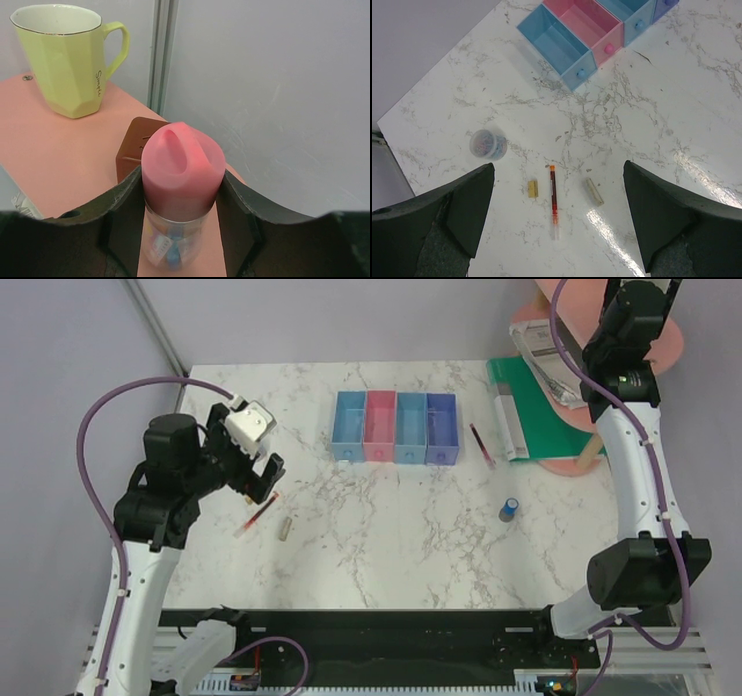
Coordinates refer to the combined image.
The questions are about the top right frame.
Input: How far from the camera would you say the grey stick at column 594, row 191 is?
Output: 415 mm.
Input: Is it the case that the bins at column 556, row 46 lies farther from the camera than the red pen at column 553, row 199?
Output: Yep.
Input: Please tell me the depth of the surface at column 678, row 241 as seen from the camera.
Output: 80 mm.
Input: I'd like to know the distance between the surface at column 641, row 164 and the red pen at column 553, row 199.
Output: 179 mm.
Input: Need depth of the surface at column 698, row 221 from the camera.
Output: 68 mm.
